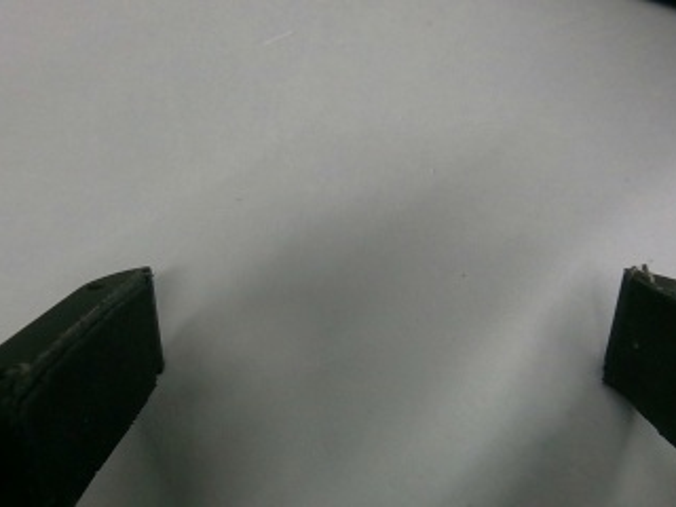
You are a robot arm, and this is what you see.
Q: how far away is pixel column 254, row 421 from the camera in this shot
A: 10.7 cm
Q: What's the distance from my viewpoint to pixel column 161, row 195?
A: 13.0 cm
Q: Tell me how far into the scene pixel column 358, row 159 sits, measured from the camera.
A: 13.5 cm
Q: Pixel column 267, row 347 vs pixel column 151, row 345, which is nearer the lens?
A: pixel column 151, row 345
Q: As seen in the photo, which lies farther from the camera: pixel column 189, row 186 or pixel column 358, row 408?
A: pixel column 189, row 186
